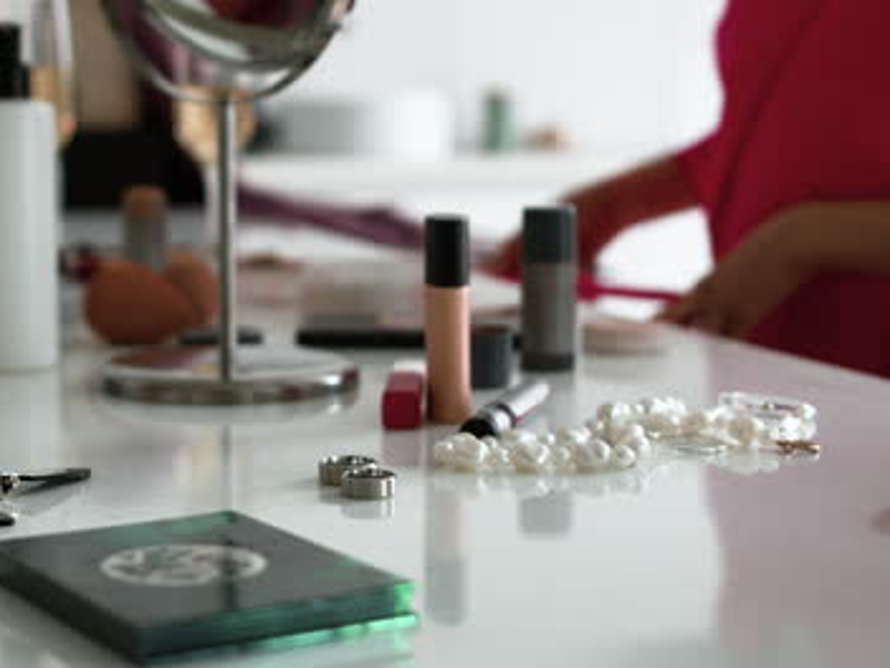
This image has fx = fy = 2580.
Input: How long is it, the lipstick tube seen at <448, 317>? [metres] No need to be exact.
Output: 0.1
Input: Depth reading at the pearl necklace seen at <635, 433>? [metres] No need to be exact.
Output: 1.2
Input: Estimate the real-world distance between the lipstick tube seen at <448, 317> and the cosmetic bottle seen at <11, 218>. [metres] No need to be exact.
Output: 0.3
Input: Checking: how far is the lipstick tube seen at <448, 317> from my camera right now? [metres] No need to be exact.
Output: 1.3
